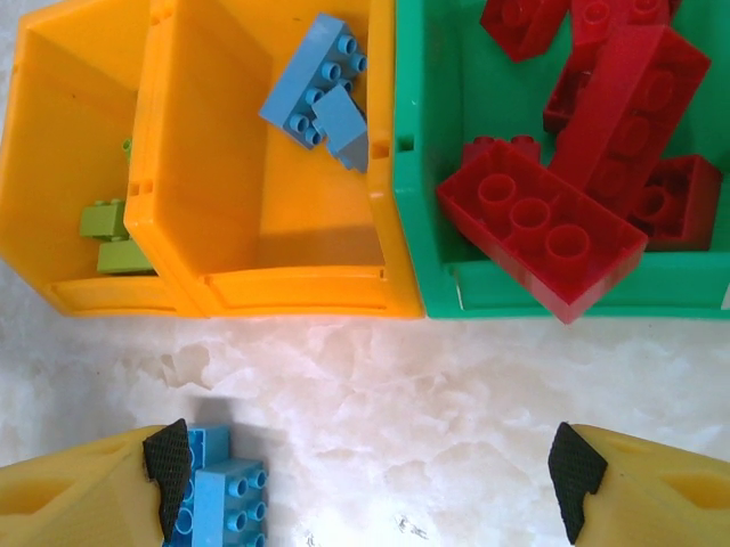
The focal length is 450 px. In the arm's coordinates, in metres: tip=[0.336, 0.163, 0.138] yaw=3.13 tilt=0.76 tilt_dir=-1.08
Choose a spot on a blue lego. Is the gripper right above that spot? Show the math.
Blue lego: at (327, 59)
Spot straight below the gripper: (480, 403)
Offset right in the picture: about -0.062 m
Offset up in the picture: about 0.174 m
Picture right, in the arm's axes = (cos(yaw), sin(yaw)) = (cos(3.13), sin(3.13)) = (-1.000, 0.012)
Picture up, in the arm's axes = (-sin(yaw), cos(yaw)) = (-0.012, -1.000)
Move = offset right * picture right + offset up * picture up = -0.062 * (-1.000, 0.012) + 0.174 * (-0.012, -1.000) = (0.060, -0.175) m
New position = tip + move = (0.336, 0.163) + (0.060, -0.175) = (0.396, -0.012) m
Length of the move = sqrt(0.060^2 + (-0.175)^2) = 0.185 m
Lined up (within 0.02 m)? 0.185 >= 0.02, so no
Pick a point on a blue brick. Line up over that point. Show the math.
Blue brick: at (340, 122)
Spot straight below the gripper: (480, 403)
Offset right in the picture: about -0.053 m
Offset up in the picture: about 0.134 m
Picture right, in the arm's axes = (cos(yaw), sin(yaw)) = (cos(3.13), sin(3.13)) = (-1.000, 0.012)
Picture up, in the arm's axes = (-sin(yaw), cos(yaw)) = (-0.012, -1.000)
Move = offset right * picture right + offset up * picture up = -0.053 * (-1.000, 0.012) + 0.134 * (-0.012, -1.000) = (0.051, -0.135) m
New position = tip + move = (0.336, 0.163) + (0.051, -0.135) = (0.387, 0.028) m
Length of the move = sqrt(0.051^2 + (-0.135)^2) = 0.144 m
Lined up already (within 0.02 m)? 0.144 >= 0.02, so no
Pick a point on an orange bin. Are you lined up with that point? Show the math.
Orange bin: at (254, 225)
Spot straight below the gripper: (480, 403)
Offset right in the picture: about -0.123 m
Offset up in the picture: about 0.100 m
Picture right, in the arm's axes = (cos(yaw), sin(yaw)) = (cos(3.13), sin(3.13)) = (-1.000, 0.012)
Picture up, in the arm's axes = (-sin(yaw), cos(yaw)) = (-0.012, -1.000)
Move = offset right * picture right + offset up * picture up = -0.123 * (-1.000, 0.012) + 0.100 * (-0.012, -1.000) = (0.122, -0.101) m
New position = tip + move = (0.336, 0.163) + (0.122, -0.101) = (0.458, 0.062) m
Length of the move = sqrt(0.122^2 + (-0.101)^2) = 0.158 m
Lined up (within 0.02 m)? 0.158 >= 0.02, so no
